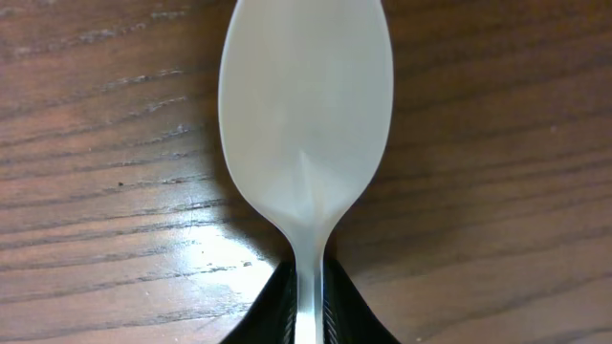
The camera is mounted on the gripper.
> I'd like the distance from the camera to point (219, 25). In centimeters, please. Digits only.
6.8
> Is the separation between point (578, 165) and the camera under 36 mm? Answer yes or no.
No.
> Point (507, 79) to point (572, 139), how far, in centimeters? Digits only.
2.6
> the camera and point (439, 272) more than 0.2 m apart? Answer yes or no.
No.
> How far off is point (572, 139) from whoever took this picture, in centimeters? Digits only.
8.0
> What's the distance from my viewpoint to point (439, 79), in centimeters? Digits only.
7.3
